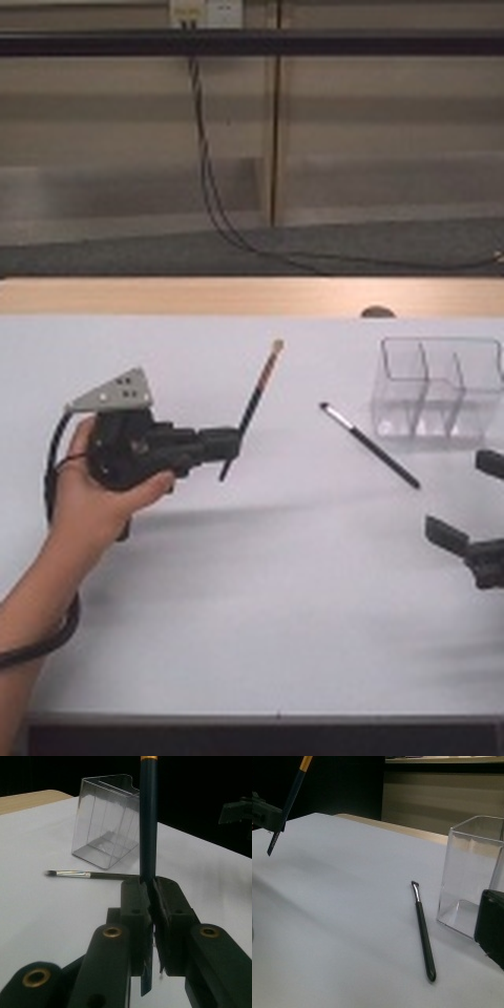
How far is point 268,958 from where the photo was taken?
8.03 inches

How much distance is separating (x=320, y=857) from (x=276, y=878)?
0.092m

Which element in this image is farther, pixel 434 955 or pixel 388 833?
pixel 388 833

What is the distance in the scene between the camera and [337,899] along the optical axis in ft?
0.943

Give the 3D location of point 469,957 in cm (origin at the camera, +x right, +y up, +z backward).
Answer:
(7.8, -6.6, -21.3)

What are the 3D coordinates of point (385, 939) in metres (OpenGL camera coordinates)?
(0.006, -0.057, -0.229)

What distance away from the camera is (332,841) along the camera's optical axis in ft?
1.524

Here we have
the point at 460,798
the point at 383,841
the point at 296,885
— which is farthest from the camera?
the point at 460,798

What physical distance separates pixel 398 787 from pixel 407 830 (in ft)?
4.069

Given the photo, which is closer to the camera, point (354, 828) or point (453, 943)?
point (453, 943)

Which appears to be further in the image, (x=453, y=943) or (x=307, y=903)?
(x=307, y=903)

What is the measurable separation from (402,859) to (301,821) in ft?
1.151

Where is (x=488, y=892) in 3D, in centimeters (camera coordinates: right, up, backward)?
(3.8, -0.4, -8.6)

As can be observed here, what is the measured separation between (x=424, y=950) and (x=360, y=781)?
1166 mm

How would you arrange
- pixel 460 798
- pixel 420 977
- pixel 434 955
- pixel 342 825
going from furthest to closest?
pixel 460 798, pixel 342 825, pixel 434 955, pixel 420 977

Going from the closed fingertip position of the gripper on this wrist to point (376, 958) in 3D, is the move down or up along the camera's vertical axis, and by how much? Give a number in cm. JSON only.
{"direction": "down", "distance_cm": 6.3}

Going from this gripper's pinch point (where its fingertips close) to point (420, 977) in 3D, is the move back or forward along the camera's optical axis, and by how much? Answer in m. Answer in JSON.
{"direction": "forward", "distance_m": 0.080}

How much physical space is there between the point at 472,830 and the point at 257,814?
223 mm

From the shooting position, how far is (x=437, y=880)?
1.075 ft

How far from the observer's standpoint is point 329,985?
183mm

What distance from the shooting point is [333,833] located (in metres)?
0.506

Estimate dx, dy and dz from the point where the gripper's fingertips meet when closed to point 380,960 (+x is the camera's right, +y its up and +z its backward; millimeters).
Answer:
(11, -64, -95)

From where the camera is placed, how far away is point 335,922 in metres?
0.249

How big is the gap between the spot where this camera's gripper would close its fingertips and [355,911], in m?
0.159

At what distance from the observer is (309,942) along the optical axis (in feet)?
0.731

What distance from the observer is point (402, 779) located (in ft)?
5.357

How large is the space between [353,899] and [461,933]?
4.94 inches
